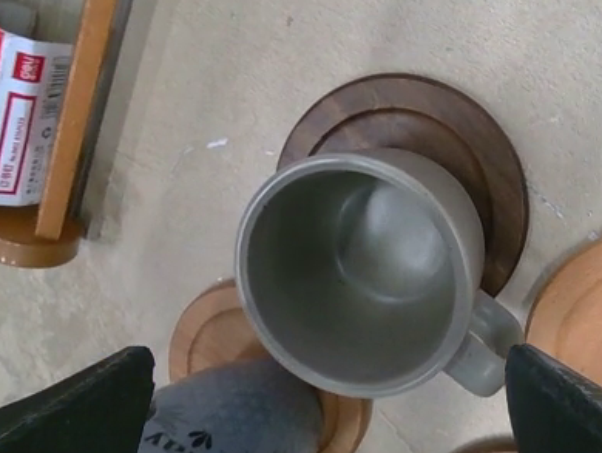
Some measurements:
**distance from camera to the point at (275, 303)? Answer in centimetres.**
17.8 cm

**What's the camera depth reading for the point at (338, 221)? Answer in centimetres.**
20.6 cm

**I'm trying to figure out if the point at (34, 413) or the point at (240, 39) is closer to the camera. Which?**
The point at (34, 413)

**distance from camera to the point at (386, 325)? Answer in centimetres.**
19.6 cm

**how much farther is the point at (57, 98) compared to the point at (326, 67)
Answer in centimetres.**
3.4 cm

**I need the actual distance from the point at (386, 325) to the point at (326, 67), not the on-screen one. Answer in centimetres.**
9.0 cm

